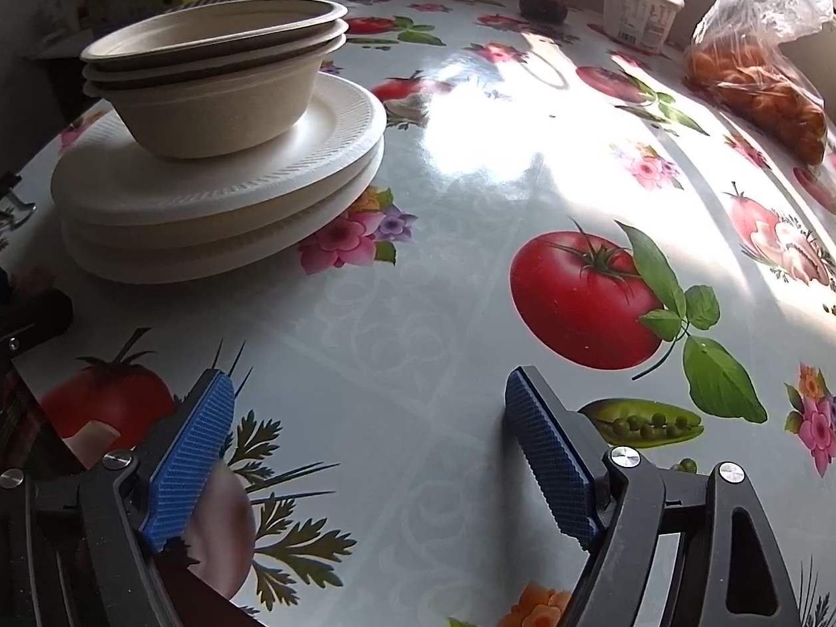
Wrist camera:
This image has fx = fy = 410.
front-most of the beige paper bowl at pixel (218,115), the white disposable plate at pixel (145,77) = the white disposable plate
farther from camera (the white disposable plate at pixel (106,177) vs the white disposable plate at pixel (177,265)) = the white disposable plate at pixel (106,177)
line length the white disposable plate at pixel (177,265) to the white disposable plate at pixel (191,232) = 1.4 centimeters
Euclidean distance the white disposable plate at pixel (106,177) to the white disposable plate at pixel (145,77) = 6.8 centimeters
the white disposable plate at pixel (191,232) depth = 13.4 centimeters
